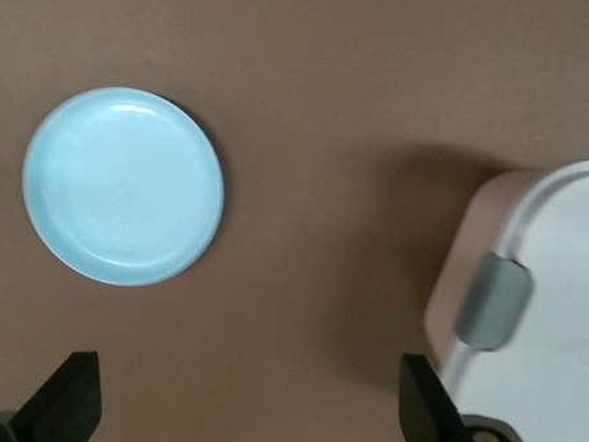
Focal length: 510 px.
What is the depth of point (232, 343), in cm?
51.8
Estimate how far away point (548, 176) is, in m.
0.341
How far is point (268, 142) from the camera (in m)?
0.484
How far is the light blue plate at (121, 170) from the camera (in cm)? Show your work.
Actual size ≈ 18.6 cm
Opposite edges: (24, 186), (222, 186)
Size in pixels = 222 - 24 = 198 px
Distance from the camera = focal length · actual size / size in pixels = 510 · 18.6 / 198 = 47.9 cm
